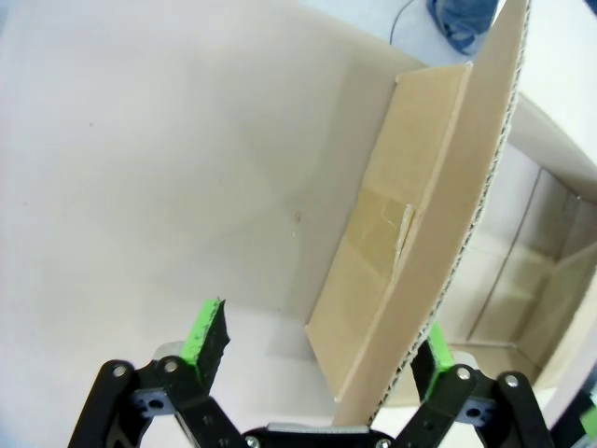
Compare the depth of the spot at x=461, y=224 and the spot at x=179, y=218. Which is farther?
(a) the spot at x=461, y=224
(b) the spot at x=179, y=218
b
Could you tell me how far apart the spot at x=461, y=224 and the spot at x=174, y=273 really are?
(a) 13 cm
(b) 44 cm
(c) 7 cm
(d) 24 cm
d
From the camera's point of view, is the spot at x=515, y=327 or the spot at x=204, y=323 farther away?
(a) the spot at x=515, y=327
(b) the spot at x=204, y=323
a
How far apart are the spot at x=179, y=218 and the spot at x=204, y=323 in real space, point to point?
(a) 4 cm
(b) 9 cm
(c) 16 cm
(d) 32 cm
c
